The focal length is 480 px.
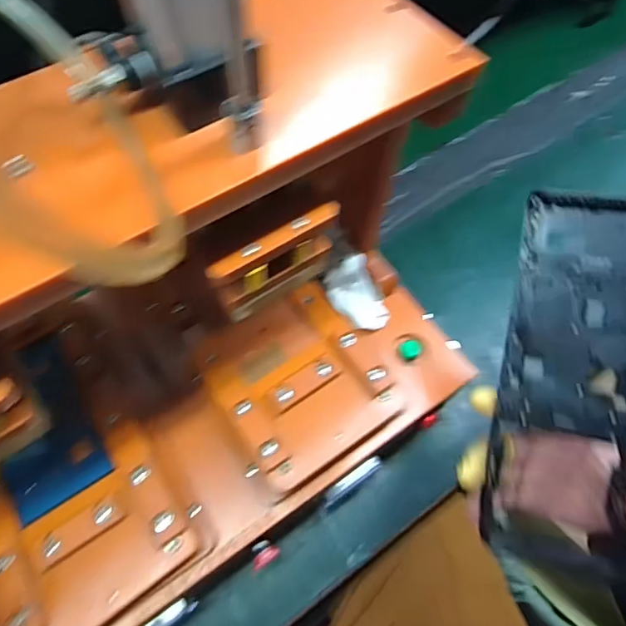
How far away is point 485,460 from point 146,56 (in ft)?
0.99

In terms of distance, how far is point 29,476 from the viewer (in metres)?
0.34

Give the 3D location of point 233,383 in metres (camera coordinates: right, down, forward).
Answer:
(-0.060, 0.053, 0.362)

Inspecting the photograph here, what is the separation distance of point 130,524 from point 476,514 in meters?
0.22

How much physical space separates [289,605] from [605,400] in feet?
1.06

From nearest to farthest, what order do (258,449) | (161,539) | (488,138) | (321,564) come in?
(161,539) → (258,449) → (321,564) → (488,138)

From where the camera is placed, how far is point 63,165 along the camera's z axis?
0.20m

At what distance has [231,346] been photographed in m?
0.39

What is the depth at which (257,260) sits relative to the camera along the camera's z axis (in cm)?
24.4

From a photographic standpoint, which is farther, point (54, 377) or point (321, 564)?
point (321, 564)

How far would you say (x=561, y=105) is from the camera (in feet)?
2.53

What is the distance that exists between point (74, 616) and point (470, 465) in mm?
268

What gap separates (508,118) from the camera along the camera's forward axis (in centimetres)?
73.8

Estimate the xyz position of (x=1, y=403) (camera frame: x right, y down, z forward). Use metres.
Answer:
(-0.138, 0.040, 0.208)

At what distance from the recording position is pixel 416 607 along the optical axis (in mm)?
576

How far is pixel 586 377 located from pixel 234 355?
24.1 cm

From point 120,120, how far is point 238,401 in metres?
0.21

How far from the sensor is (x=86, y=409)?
14.24 inches

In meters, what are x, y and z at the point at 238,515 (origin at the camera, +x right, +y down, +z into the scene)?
(-0.057, 0.151, 0.365)

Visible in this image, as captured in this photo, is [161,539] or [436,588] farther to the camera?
[436,588]

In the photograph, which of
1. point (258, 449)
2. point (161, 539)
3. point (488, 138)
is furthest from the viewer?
point (488, 138)

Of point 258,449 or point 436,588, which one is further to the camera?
point 436,588

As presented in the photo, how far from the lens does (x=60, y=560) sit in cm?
30.6
